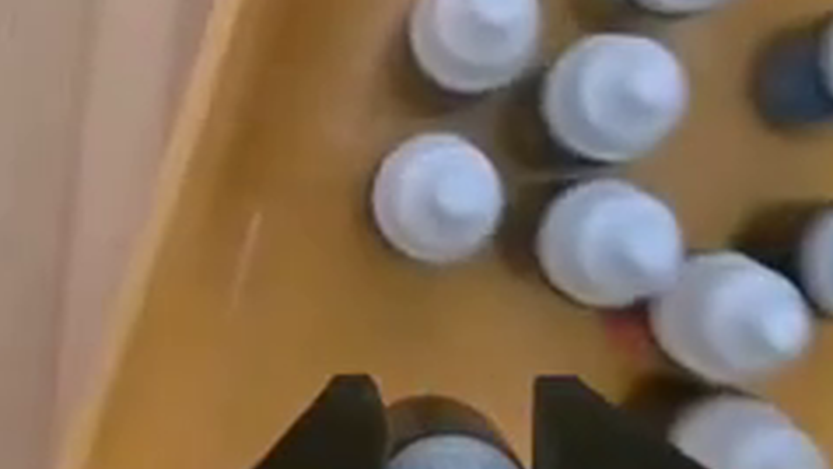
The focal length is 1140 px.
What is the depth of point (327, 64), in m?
0.182
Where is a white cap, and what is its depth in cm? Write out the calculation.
Position in the image: (617, 92)
Opposite edges: (616, 36), (616, 159)
Size in the image = 159 − 36 = 123 px
Real size ≈ 1.7 cm
Depth = focal length × real size ÷ size in the image = 1140 × 1.7 ÷ 123 = 15.8 cm
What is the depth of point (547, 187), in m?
0.185
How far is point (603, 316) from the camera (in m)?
0.186
